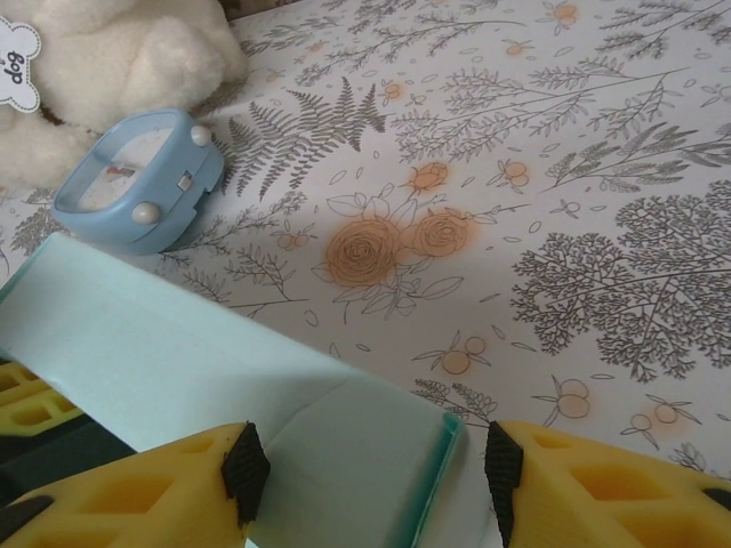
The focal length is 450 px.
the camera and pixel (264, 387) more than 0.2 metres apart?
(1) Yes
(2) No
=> (2)
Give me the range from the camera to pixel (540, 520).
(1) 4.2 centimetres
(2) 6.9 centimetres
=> (2)
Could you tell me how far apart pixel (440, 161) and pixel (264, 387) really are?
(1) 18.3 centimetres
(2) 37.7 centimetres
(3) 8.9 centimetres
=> (1)
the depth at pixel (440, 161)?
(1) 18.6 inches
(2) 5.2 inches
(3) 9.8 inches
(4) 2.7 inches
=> (3)
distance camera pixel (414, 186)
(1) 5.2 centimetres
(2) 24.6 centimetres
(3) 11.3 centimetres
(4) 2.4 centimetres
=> (2)
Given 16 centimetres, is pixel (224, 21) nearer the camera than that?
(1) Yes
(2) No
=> (2)
